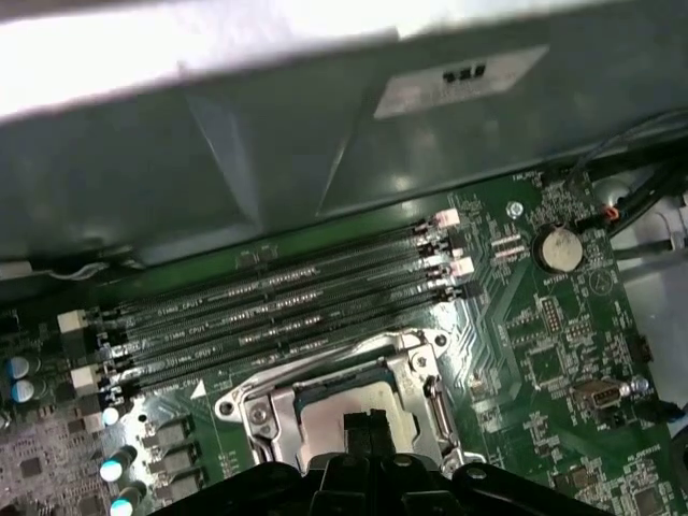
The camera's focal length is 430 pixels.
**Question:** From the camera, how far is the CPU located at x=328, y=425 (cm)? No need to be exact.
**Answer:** 17 centimetres, roughly.

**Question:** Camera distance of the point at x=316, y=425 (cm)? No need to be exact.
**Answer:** Approximately 17 centimetres.

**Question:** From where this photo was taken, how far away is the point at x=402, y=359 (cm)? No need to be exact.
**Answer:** The depth is 18 centimetres.

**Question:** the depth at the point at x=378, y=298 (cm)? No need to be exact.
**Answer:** Roughly 18 centimetres.

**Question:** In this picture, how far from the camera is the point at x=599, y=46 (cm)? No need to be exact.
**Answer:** It's about 8 centimetres away.

